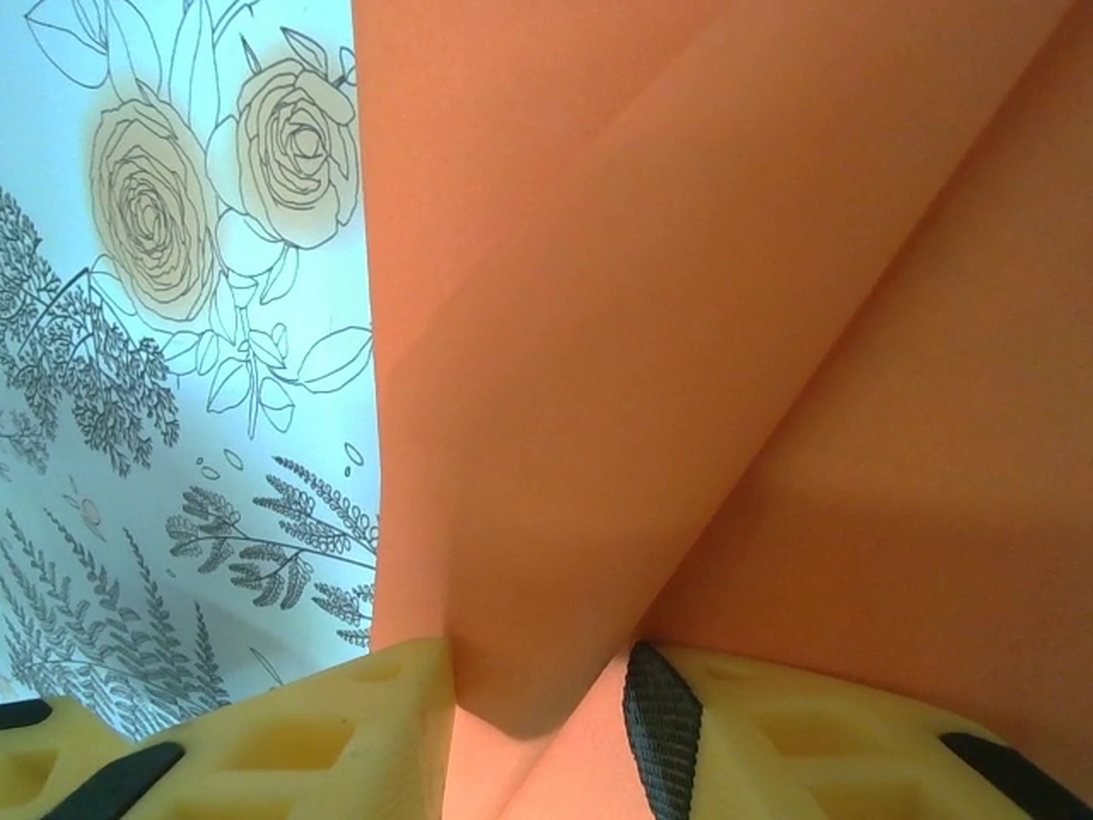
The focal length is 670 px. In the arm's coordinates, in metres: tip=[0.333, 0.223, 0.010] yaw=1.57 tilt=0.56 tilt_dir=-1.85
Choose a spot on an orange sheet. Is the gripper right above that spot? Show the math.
Orange sheet: at (639, 205)
Spot straight below the gripper: (559, 663)
Gap right in the image ≈ 0.011 m
Gap up in the image ≈ 0.061 m
Image right, in the arm's axes = (cos(yaw), sin(yaw)) = (cos(1.57), sin(1.57)) = (0.001, 1.000)
Image up, in the arm's axes = (-sin(yaw), cos(yaw)) = (-1.000, 0.001)
Move = gap right × image right + gap up × image up = 0.011 × (0.001, 1.000) + 0.061 × (-1.000, 0.001) = (-0.061, 0.011) m
Target = tip + move = (0.333, 0.223) + (-0.061, 0.011) = (0.272, 0.234) m
Length of the move = √((-0.061)² + 0.011²) = 0.062 m
Lined up (within 0.02 m)? 0.062 ≥ 0.02, so no
